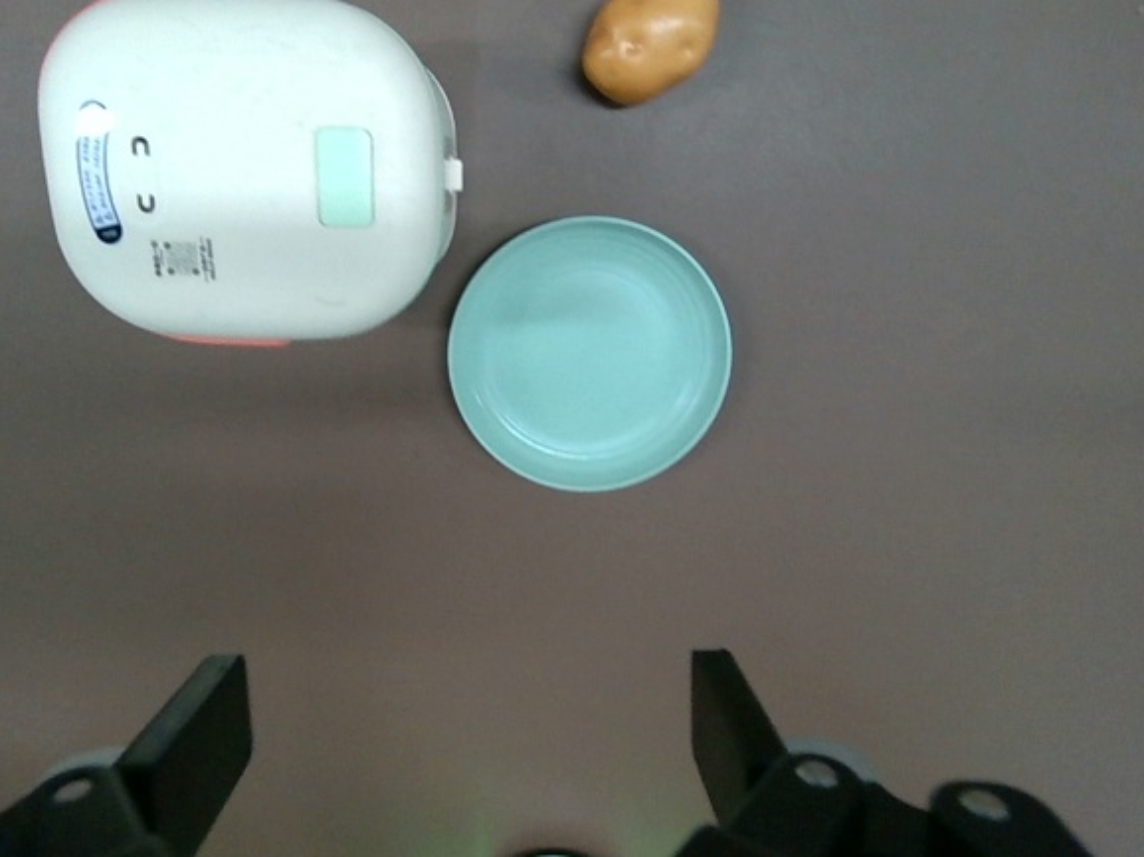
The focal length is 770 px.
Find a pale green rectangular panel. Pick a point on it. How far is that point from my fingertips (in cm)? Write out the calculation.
Where the fingertips would meet: at (477, 645), depth ≈ 15.5 cm
Pale green rectangular panel: at (343, 175), depth ≈ 34.6 cm
Ahead = object depth − fingertip depth = 34.6 − 15.5 = 19.1 cm
Right of the fingertips ≈ -7.3 cm
Down from the fingertips ≈ -14.8 cm
Straight-line distance = √(ahead² + right² + down²) = √(19.1² + (-7.3)² + (-14.8)²) = 25.2 cm
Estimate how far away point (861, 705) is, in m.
0.629
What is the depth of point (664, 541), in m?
0.593
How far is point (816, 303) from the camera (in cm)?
54.2
